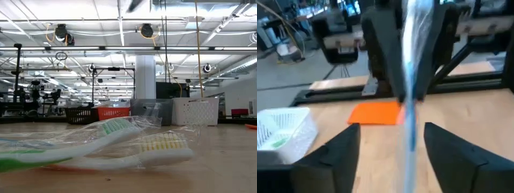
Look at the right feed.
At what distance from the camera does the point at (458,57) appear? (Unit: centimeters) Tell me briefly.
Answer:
47.6 cm, roughly.
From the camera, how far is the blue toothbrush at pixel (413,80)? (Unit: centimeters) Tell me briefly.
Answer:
About 10.7 cm from the camera.
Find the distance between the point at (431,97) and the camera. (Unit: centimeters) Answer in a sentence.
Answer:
The depth is 54.2 cm.
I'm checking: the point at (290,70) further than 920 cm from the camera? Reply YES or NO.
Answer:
NO.
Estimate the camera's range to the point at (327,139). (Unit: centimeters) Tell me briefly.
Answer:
48.1 cm, roughly.
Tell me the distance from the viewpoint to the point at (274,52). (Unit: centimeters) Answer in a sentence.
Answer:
I'd say 525.0 cm.
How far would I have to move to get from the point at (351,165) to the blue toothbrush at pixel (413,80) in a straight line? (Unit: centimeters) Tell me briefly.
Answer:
Around 6.0 cm.
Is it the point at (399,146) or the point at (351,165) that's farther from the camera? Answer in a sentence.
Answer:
I think the point at (399,146).
